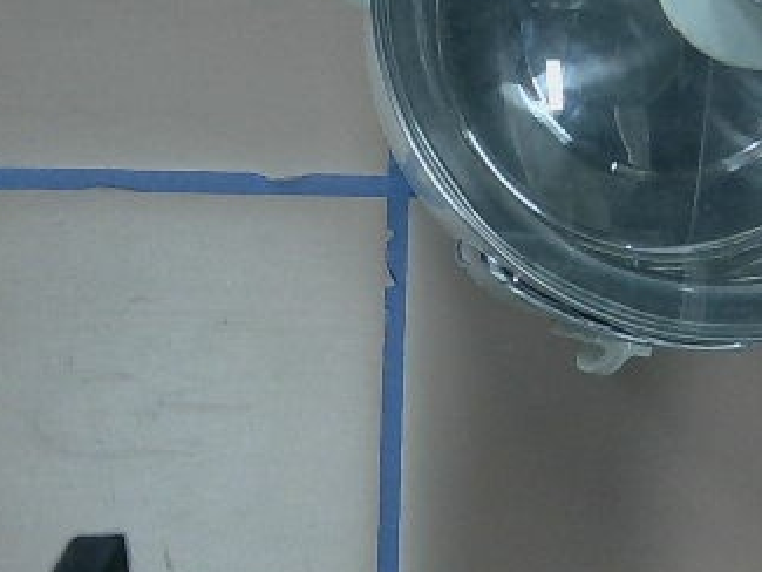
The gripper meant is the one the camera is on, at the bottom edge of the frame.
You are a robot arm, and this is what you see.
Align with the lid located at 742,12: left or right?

Hmm, right.

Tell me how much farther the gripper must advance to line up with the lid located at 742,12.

That'd be 0.170 meters.

